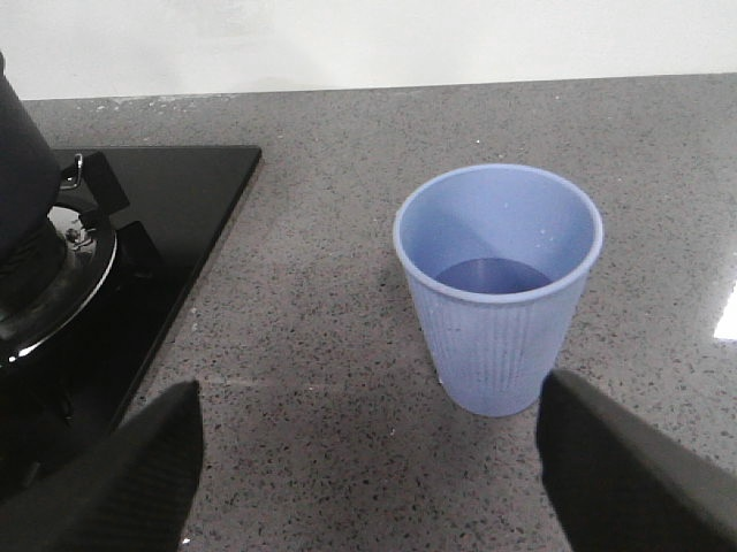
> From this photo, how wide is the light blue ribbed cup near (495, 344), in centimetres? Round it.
From the image, the width of the light blue ribbed cup near (495, 344) is estimated at 8 centimetres.
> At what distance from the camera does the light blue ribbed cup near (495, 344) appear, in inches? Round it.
Measured from the camera, the light blue ribbed cup near (495, 344) is 9 inches away.
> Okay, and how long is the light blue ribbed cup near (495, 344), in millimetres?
The physical length of the light blue ribbed cup near (495, 344) comes to roughly 109 millimetres.
